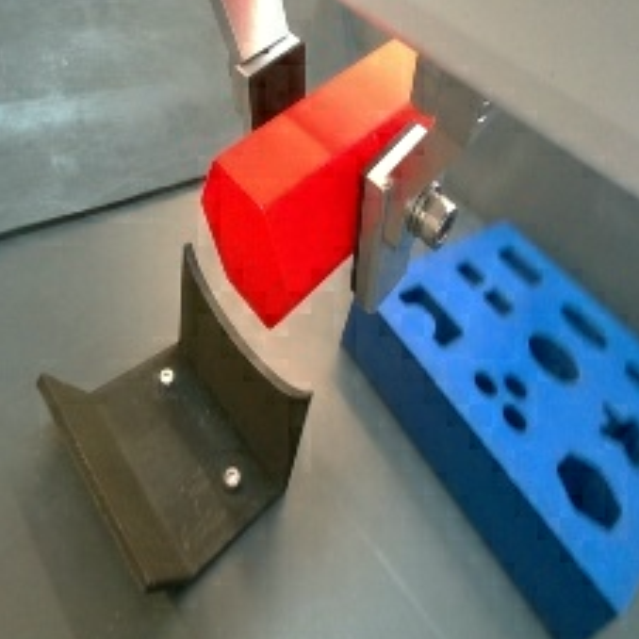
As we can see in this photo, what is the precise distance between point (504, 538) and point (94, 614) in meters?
0.252

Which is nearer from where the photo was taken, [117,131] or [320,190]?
[320,190]

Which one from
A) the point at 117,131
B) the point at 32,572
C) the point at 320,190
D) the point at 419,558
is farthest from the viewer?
the point at 117,131

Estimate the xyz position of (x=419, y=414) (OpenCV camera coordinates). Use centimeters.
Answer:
(7.5, 5.3, 33.5)

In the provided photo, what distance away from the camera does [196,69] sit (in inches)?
18.93

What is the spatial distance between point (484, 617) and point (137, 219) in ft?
1.235

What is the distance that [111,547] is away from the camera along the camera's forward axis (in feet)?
0.807

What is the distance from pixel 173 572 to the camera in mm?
229

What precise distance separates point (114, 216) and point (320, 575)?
30.7 cm

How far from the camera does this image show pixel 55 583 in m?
0.227

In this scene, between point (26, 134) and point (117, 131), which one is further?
point (117, 131)

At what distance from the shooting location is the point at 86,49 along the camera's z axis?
1.329ft

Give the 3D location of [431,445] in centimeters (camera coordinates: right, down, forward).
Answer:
(8.3, 7.1, 33.4)

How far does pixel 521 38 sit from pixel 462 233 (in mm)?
521

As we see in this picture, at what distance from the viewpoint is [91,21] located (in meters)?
0.410

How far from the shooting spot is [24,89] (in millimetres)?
369

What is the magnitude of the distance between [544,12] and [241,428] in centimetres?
26.7

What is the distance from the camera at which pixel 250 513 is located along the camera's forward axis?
10.73 inches

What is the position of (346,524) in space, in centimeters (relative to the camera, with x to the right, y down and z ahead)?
(1.8, 10.2, 29.3)

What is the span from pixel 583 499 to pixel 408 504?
0.412 feet

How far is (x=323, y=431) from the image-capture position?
331 millimetres

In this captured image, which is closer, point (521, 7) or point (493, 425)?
point (521, 7)

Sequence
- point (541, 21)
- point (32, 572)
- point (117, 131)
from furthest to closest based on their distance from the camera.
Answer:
1. point (117, 131)
2. point (32, 572)
3. point (541, 21)
